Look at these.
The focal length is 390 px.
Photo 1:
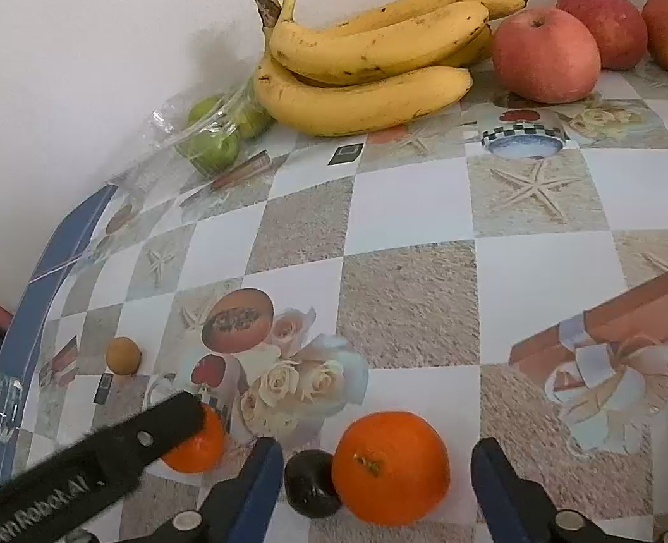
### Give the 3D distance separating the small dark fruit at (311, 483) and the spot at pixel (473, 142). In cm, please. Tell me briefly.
Estimated: 20.0 cm.

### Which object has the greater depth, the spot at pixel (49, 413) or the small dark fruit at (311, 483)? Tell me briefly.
It would be the spot at pixel (49, 413).

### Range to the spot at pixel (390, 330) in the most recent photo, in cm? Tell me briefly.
About 16.7 cm.

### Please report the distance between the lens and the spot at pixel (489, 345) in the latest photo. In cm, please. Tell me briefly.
It's about 14.3 cm away.

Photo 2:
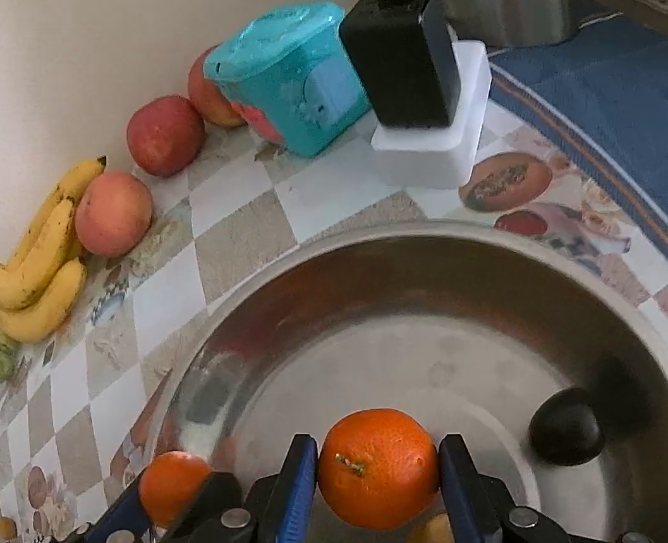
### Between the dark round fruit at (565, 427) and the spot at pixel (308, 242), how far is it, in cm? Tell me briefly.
Around 16.0 cm.

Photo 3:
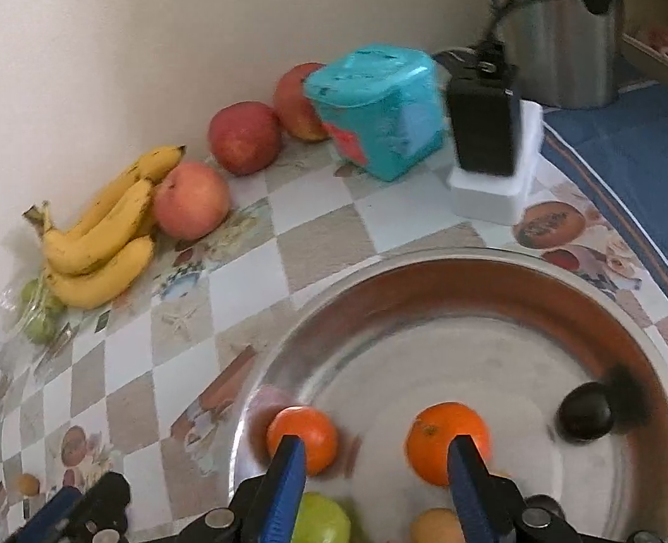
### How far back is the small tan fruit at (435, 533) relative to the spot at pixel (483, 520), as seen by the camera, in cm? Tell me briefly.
The small tan fruit at (435, 533) is farther by 7.4 cm.

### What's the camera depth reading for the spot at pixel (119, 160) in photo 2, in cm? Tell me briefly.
Close to 37.7 cm.

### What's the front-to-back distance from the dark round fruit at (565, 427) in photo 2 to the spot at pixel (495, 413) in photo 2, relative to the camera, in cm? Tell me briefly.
3.1 cm behind.

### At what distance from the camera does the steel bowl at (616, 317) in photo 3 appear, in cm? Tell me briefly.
Maybe 14.8 cm.

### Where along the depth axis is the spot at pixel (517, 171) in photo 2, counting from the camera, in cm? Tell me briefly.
18.7 cm, roughly.

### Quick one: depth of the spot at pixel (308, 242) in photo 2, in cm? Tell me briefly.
The spot at pixel (308, 242) in photo 2 sits about 21.7 cm away.

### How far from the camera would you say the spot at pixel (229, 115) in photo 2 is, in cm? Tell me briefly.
It's 30.3 cm away.

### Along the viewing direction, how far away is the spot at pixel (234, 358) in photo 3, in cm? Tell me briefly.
Maybe 25.9 cm.

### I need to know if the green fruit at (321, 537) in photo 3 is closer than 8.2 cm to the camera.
No

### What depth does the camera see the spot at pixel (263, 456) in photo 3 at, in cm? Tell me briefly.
Somewhere near 19.4 cm.

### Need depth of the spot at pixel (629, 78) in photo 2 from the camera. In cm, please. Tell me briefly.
19.1 cm.

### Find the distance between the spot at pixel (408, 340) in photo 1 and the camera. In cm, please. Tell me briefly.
It's 16.0 cm away.

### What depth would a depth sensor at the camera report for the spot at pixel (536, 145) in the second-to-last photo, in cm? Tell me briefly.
Somewhere near 19.0 cm.

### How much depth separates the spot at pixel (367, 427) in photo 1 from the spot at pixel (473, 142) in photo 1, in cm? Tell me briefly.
Roughly 9.8 cm.

